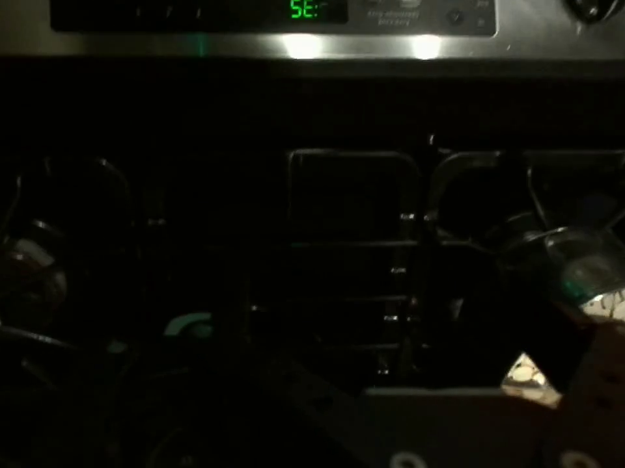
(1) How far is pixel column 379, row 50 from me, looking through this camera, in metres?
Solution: 0.338 metres
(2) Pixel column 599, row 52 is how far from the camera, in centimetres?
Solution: 36.1 centimetres
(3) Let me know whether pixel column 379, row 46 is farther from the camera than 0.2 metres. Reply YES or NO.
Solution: YES
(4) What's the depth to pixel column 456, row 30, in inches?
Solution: 13.6 inches
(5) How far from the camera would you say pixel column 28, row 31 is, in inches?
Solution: 11.9 inches
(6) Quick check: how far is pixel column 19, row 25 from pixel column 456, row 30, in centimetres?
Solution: 29.5 centimetres
